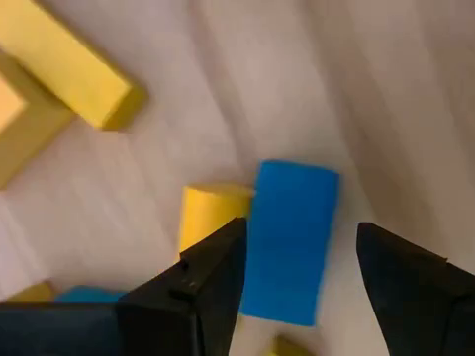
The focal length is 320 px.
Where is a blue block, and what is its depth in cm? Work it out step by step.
Pixel: (294, 202)
Opposite edges: (273, 319), (301, 164)
Apparent size = sqrt((301 - 273)^2 + (319 - 164)^2) = 158 px
Physical size ≈ 6.1 cm
Distance from the camera = focal length * physical size / apparent size = 320 * 6.1 / 158 = 12.4 cm
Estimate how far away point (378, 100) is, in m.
0.138
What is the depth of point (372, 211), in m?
0.144
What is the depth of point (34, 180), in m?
0.154
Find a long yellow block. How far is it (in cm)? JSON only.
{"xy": [215, 203], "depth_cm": 11.9}
